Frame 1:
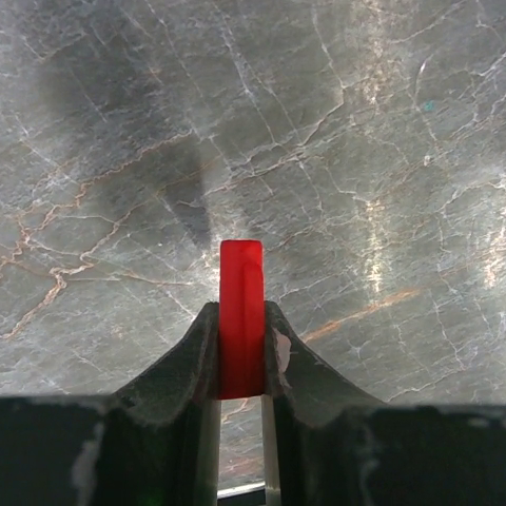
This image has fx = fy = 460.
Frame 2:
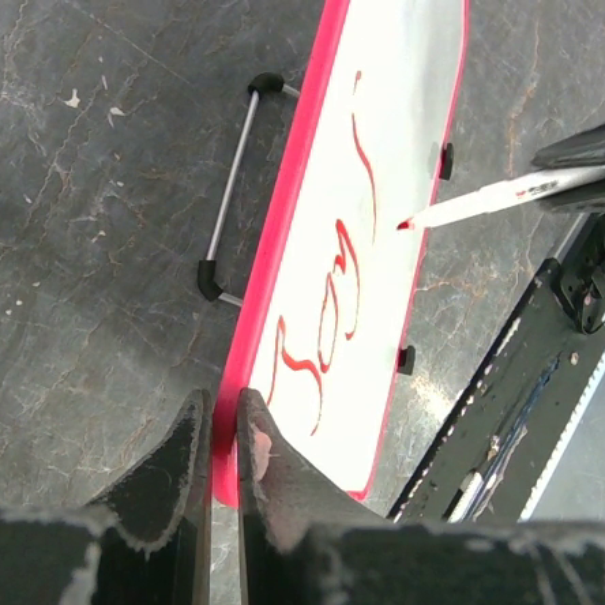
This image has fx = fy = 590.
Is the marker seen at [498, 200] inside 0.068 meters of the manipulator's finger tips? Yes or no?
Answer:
no
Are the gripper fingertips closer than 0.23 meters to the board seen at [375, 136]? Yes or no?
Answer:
yes
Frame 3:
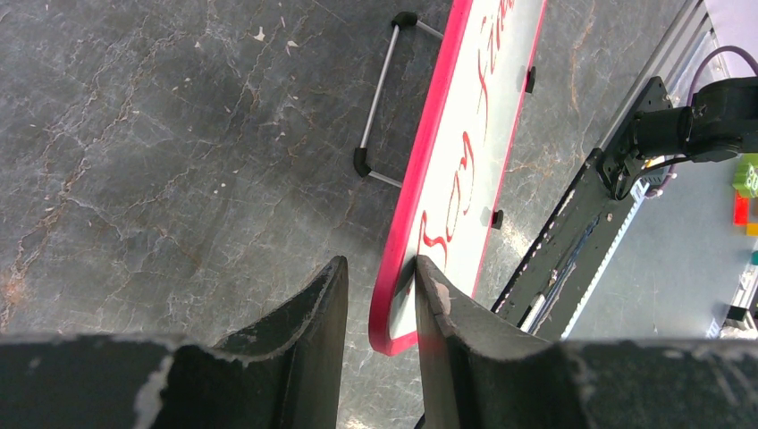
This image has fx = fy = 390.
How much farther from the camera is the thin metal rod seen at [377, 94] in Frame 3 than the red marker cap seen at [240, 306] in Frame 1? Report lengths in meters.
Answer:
0.232 meters
